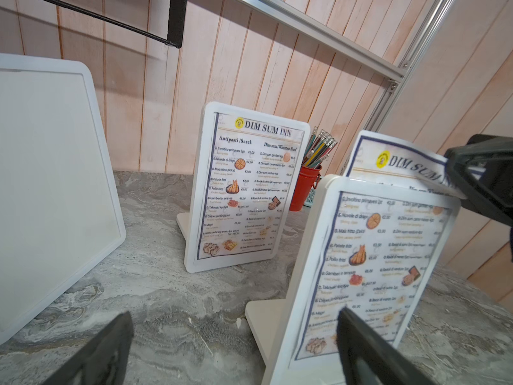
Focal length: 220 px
**Suppose the colourful Special Menu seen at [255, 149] stays put and the framed menu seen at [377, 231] gets nudged toward it. Seen from the camera, does the framed menu slide right or left? Format: JSON**
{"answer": "left"}

**From the middle of the image, which direction, left or right, should a sideways sweep go so that it meets the framed menu on its way to the border? Format: JSON**
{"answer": "right"}

**If the photo is cropped starting at the lower edge, would the framed menu be removed before the colourful Special Menu? Format: JSON**
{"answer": "yes"}

**If the picture were mirrored top-to-bottom, would the framed menu then sit nearer the top edge than the colourful Special Menu? Format: JSON**
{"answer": "yes"}

